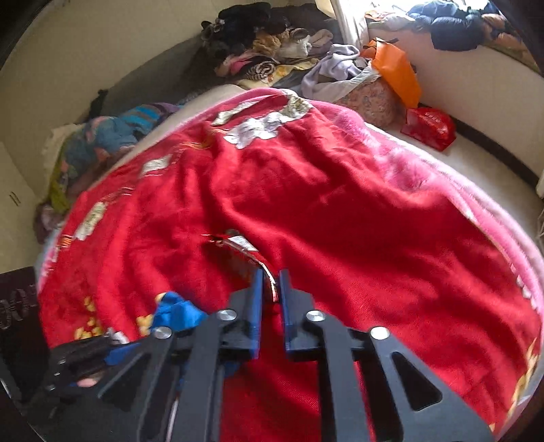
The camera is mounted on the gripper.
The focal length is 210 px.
Between the spot at (295, 322) and the orange bag at (394, 71), the object deeper in the scene is the orange bag at (394, 71).
The camera's distance to the torn snack wrapper at (238, 252) comes out to 141 mm.
Of the spot at (351, 335) and the spot at (266, 172), the shallower in depth is the spot at (351, 335).
The range from the camera to the spot at (192, 319) is 108 mm.
The spot at (213, 234) has a depth from the camera of 182 mm.
A straight line from the orange bag at (394, 71) to the spot at (351, 335) would be 1302 mm long.
The spot at (104, 201) has a depth from the camera of 411 mm.
The range from the camera to the spot at (107, 210) is 366 mm.
